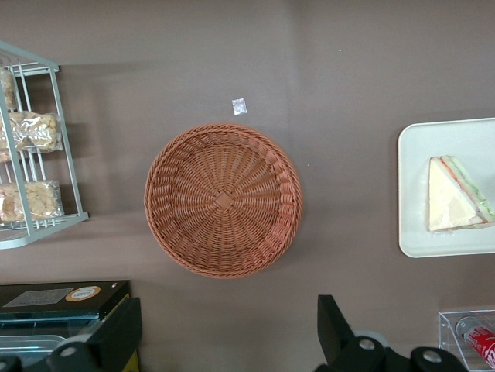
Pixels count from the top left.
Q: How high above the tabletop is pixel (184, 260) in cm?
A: 5.4 centimeters
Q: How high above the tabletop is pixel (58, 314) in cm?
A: 12.7 centimeters
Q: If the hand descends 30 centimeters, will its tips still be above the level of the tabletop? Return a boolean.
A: true
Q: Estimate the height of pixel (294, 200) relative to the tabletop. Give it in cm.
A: 5.8 centimeters
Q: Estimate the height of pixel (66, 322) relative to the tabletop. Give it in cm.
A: 12.8 centimeters
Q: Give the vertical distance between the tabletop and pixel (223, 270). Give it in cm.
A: 4.8 centimeters
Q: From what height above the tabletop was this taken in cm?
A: 60.1 centimeters
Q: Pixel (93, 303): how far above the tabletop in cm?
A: 10.4 centimeters
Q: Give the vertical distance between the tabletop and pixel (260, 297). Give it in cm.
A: 0.0 centimeters
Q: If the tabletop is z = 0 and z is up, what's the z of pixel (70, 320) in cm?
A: 13.0 centimeters
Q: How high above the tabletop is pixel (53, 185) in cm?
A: 9.2 centimeters
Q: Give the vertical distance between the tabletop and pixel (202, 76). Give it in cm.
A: 0.0 centimeters
